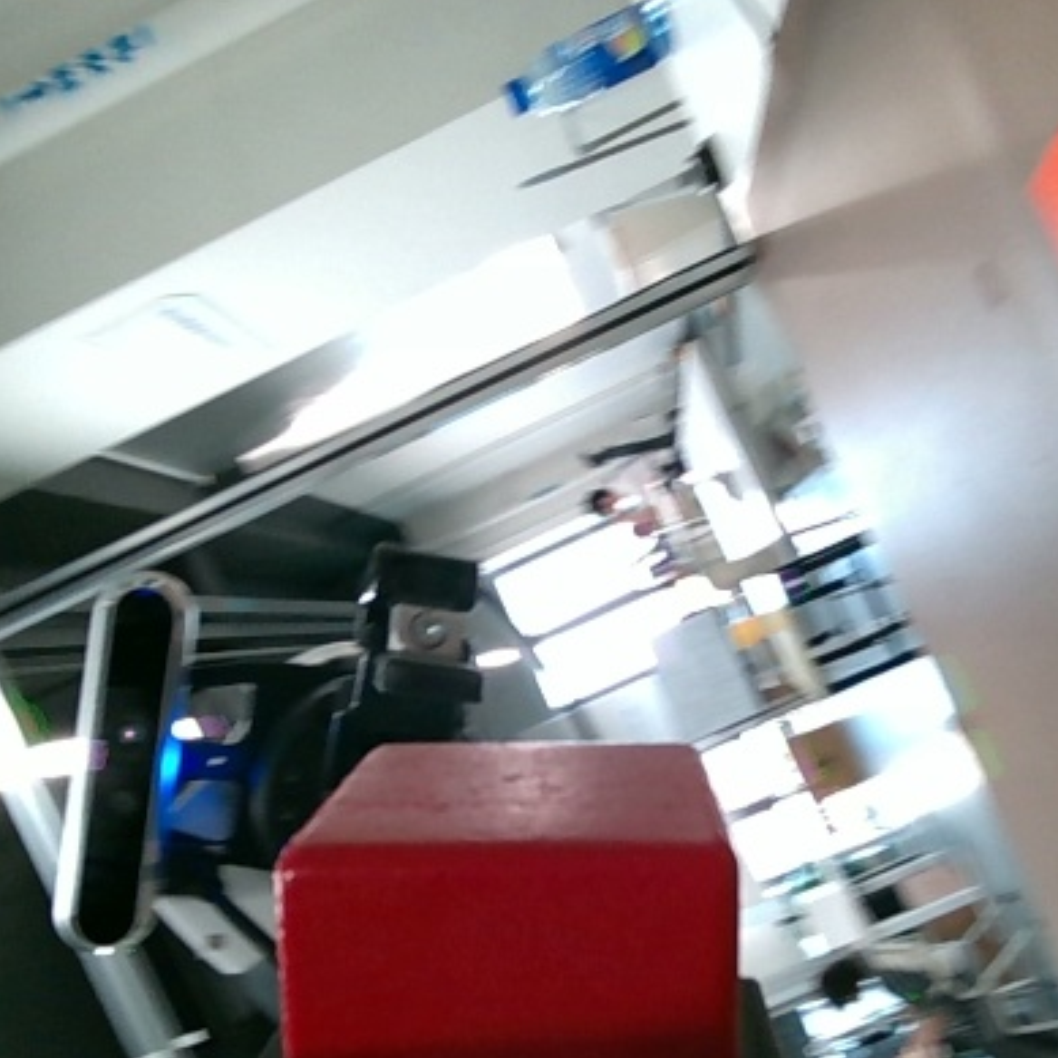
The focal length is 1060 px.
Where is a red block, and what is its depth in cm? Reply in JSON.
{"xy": [512, 915], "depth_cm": 11.2}
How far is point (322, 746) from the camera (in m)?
0.311
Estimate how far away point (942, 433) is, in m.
0.865
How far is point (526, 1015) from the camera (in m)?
0.114
